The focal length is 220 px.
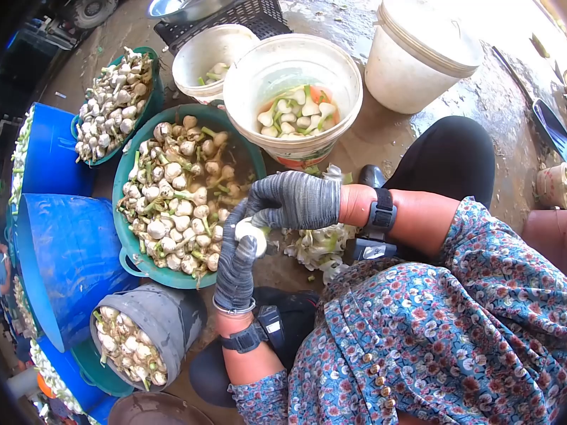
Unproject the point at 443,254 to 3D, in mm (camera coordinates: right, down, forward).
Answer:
(219, 58, 237)

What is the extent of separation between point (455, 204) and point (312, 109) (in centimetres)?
47.9

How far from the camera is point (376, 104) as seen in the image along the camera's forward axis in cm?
64.2

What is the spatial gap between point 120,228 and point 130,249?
3.16 inches

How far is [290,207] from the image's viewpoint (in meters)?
0.265

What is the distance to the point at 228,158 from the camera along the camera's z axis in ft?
1.891

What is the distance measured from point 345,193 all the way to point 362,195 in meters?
0.022

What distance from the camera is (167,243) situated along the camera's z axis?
0.553m

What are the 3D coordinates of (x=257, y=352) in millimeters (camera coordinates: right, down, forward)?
(-43, 221, 292)

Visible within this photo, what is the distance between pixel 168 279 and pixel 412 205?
0.627 meters

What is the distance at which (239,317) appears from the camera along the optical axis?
28.5cm

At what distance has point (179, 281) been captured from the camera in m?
0.553

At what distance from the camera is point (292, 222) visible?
0.271 metres

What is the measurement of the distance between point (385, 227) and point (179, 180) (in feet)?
1.787

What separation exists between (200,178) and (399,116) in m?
0.692

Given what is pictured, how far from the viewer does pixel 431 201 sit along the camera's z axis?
0.240m

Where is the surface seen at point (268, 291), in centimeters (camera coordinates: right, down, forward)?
(-5.1, 25.5, 67.5)

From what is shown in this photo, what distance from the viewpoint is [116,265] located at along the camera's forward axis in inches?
24.31
